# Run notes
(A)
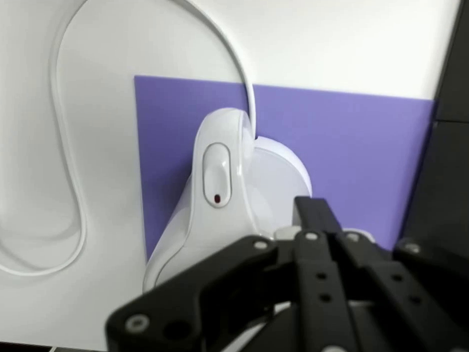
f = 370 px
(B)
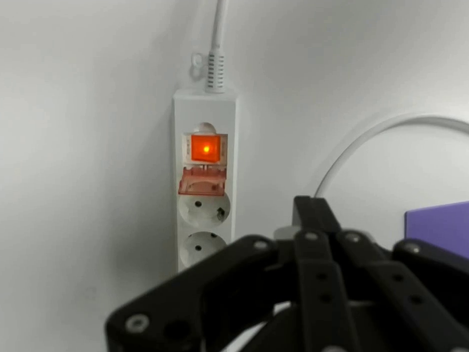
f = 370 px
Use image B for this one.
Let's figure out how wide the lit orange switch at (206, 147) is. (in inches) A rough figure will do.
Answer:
My estimate is 1 inch.
